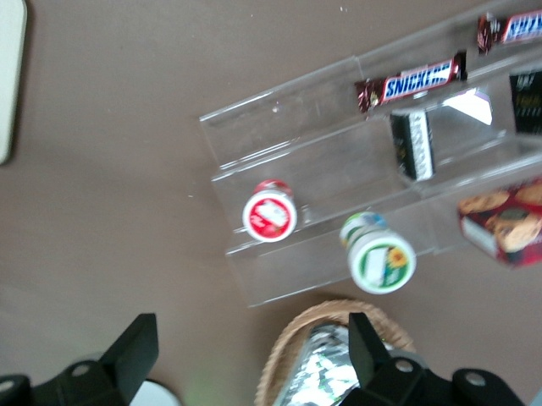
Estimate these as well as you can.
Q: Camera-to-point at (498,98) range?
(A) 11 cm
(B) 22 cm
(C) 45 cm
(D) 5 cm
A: C
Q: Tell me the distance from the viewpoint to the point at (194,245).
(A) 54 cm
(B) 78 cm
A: A
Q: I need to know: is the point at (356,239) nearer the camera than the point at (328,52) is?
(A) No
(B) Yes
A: B
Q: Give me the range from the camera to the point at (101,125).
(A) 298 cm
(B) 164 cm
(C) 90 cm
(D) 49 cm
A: D
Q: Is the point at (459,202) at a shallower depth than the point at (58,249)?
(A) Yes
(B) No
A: A
